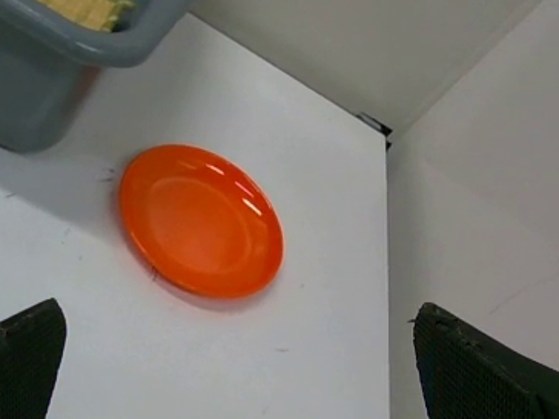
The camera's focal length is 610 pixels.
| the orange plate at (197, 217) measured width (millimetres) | 151 |
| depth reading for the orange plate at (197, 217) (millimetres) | 515 |
